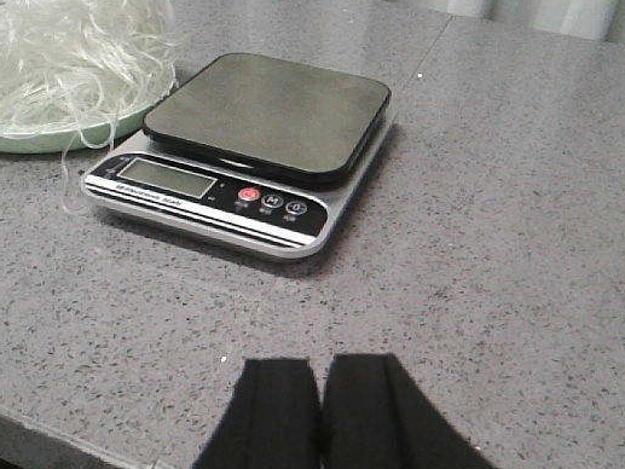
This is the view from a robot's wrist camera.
How far from the camera would you say the plate at 7,139 is (meters)? Round it. Answer: 0.38
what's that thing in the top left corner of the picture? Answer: it's a pile of thin, pale, noodle-like strands on a light green dish.
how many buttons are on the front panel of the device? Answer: three buttons
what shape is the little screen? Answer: it's a rectangle.
Work out how far point 144,77 is from the display at 172,179. (in meters) Round it. Answer: 0.10
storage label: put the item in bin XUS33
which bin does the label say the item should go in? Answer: it should go in bin XUS33.
Not the pixel distance, the real one: how far is the plate at 7,139 from point 446,340 (meters)? Round it. Answer: 0.30
From the camera, how far is point 375,323 (meters)? Round it. Answer: 0.30
